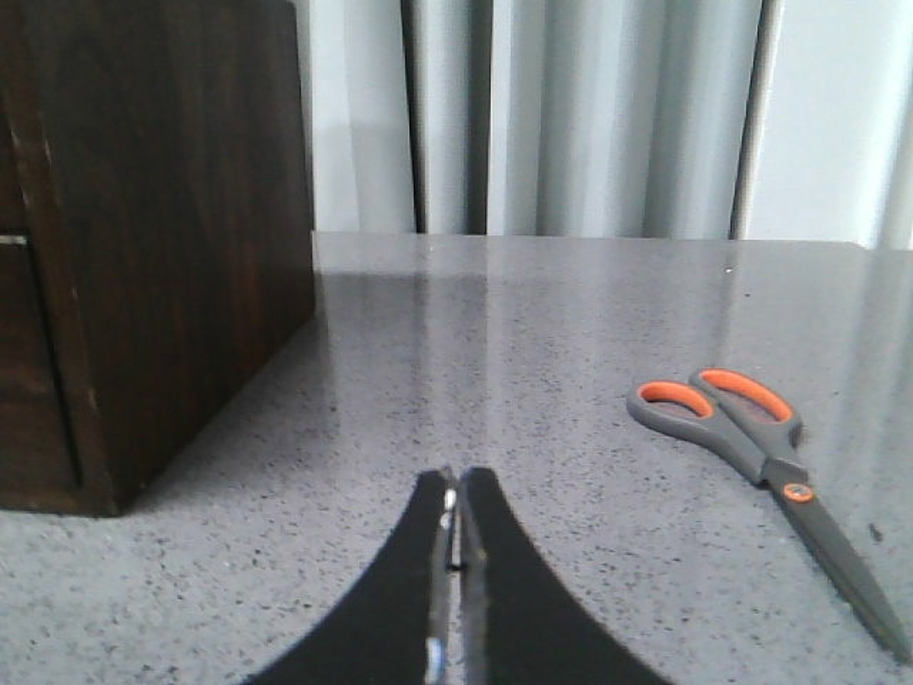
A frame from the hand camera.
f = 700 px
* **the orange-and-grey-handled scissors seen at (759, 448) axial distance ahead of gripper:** 18 centimeters
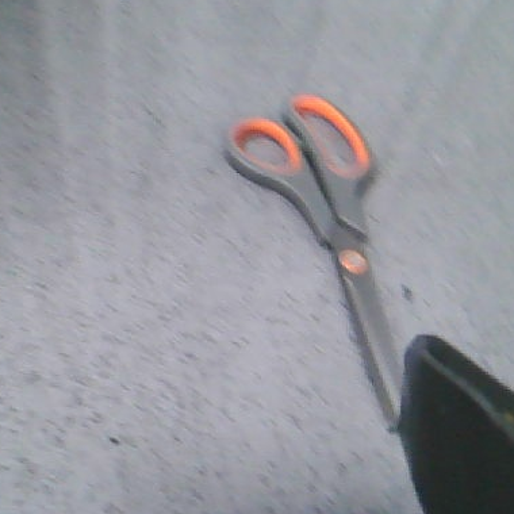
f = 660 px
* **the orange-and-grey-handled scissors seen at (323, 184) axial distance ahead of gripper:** 23 centimeters
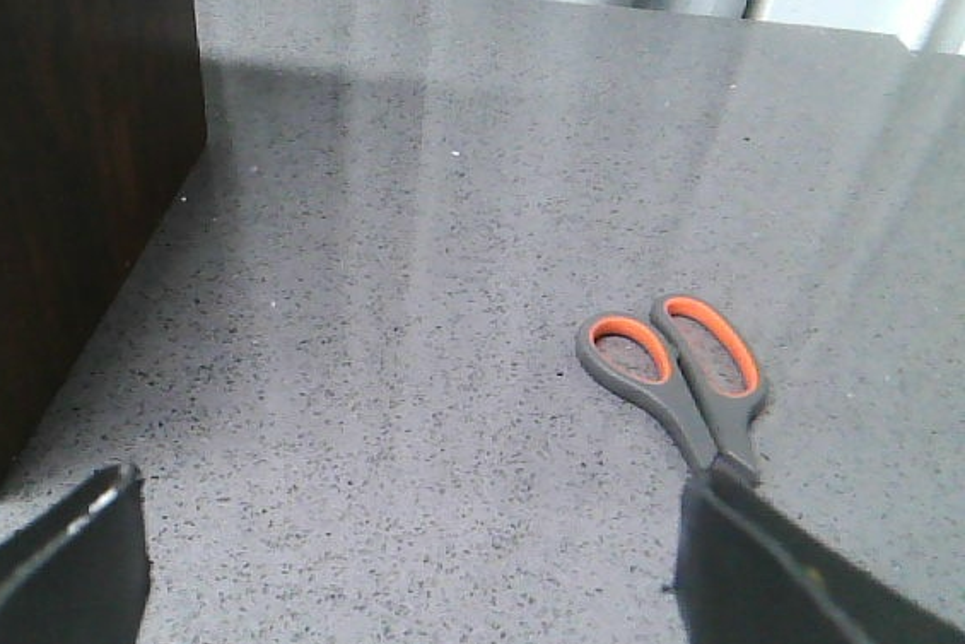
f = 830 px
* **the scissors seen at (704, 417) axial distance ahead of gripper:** 21 centimeters
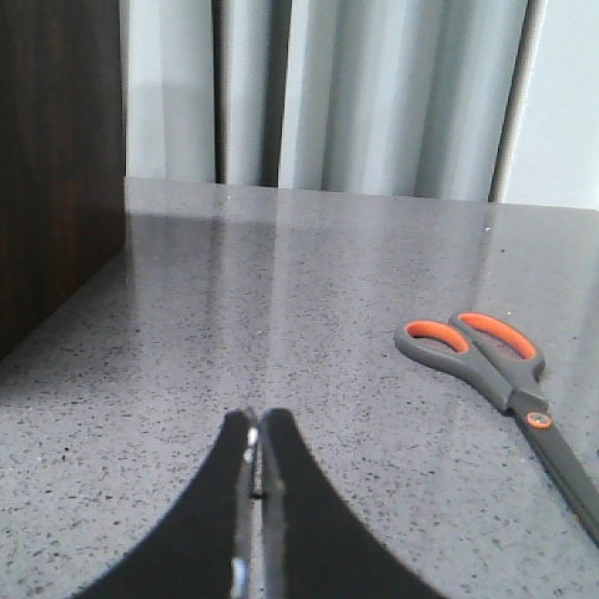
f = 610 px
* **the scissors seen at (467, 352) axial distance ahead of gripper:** 21 centimeters
